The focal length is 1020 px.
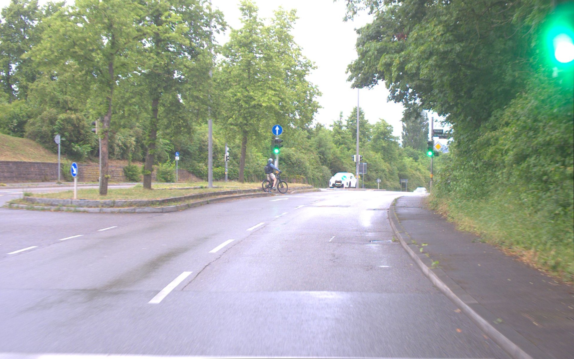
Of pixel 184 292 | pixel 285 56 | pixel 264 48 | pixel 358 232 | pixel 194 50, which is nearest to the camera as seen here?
pixel 184 292

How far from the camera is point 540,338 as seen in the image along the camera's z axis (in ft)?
27.8

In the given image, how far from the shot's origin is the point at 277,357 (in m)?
8.13

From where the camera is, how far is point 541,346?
8.04m

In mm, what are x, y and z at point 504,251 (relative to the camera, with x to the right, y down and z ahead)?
(3452, 1175, 16096)

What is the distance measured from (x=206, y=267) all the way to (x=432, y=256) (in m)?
3.50

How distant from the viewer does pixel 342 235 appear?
21808mm

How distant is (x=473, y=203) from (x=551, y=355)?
16.5 meters

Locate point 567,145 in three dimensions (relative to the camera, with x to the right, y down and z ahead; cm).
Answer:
(472, -50, 1709)

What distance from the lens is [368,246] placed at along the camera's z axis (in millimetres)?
19155

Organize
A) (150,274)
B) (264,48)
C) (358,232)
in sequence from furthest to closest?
(264,48) → (358,232) → (150,274)

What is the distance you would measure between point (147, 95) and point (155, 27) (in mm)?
3110

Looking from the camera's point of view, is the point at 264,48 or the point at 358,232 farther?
the point at 264,48

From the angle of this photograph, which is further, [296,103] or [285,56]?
[285,56]

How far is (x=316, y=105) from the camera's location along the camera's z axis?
65.4 metres

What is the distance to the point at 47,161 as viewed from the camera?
63.3 meters

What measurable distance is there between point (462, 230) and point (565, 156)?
3671 mm

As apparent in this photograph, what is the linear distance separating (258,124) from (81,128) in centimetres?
1844

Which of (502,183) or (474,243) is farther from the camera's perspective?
(502,183)

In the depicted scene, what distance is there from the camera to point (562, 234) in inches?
573

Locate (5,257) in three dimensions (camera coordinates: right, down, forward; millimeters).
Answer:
(-4386, 1274, 16051)

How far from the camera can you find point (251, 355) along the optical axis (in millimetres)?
8119

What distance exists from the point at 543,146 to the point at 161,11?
72.4 ft
